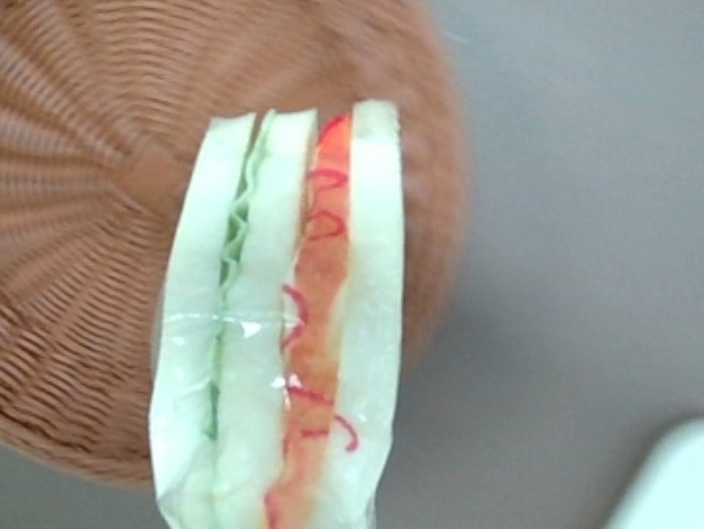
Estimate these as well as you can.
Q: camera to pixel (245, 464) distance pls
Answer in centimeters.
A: I'd say 13.0 centimeters.
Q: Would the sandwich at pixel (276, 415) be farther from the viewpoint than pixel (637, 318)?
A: Nope.
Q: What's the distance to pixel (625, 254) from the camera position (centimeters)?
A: I'd estimate 38.0 centimeters.
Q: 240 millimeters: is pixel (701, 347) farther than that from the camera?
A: Yep.
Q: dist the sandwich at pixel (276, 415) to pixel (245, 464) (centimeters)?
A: Roughly 1.0 centimeters.
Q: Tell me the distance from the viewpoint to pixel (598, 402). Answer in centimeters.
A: It's about 39.5 centimeters away.
